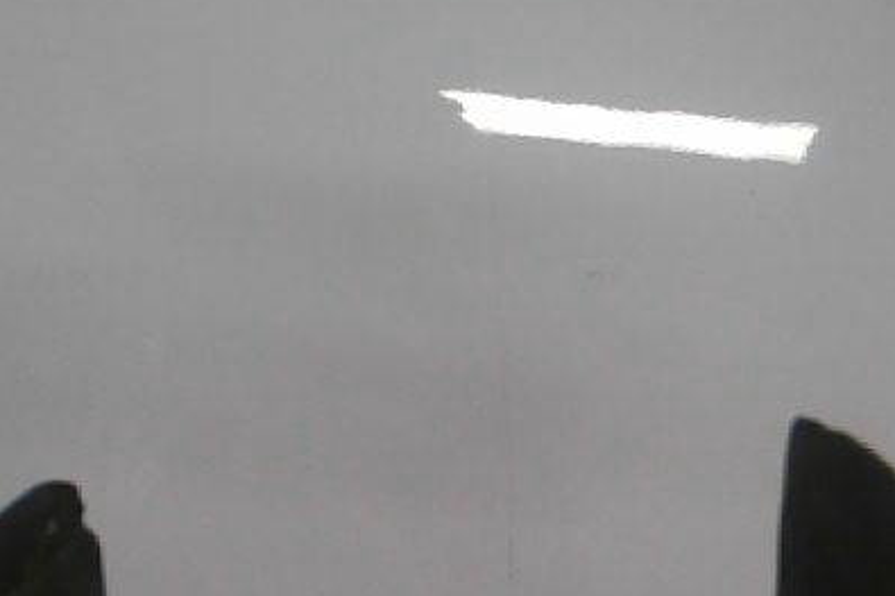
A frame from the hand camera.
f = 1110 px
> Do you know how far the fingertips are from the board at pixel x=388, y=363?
9.5in.
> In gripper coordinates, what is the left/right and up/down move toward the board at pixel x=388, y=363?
Left: 0.6in, then down: 3.5in.
